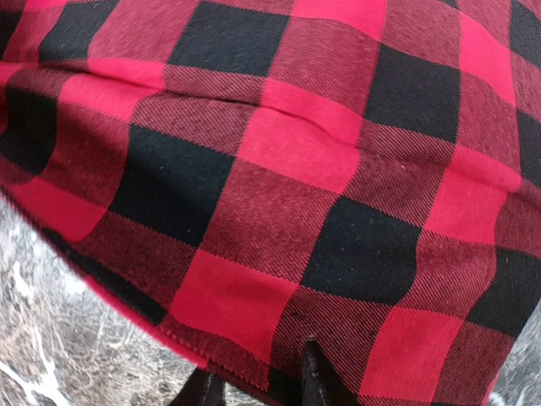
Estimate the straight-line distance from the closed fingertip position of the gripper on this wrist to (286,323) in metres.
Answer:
0.013

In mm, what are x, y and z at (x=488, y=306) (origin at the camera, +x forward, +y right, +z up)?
(96, 100, -46)

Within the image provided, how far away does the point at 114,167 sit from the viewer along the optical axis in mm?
101

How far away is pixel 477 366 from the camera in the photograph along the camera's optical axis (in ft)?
0.315

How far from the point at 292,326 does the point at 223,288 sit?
28 millimetres

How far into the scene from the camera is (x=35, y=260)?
10.8 cm

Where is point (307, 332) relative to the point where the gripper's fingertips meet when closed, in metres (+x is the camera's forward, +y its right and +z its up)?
(0.002, 0.015, 0.006)

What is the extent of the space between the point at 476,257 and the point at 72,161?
0.569ft

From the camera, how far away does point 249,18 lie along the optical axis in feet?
0.338

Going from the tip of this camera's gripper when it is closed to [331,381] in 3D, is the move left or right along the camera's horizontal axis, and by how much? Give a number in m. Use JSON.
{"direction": "right", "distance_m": 0.018}

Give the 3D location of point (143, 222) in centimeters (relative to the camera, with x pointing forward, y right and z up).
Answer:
(10.1, -4.5, -0.7)

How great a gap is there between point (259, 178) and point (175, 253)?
4.1cm

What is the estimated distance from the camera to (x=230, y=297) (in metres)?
0.098

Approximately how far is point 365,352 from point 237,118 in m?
0.098

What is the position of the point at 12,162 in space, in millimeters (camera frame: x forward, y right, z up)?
(101, -120, 19)

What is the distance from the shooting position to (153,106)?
3.81 inches

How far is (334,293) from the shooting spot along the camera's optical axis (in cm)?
9.9

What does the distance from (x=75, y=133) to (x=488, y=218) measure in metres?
0.179

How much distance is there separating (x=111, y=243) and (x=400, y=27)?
0.503 feet

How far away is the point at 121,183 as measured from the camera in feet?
0.335

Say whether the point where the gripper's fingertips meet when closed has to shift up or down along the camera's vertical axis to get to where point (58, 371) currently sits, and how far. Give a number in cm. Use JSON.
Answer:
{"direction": "down", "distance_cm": 3.6}

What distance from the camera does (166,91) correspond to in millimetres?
101
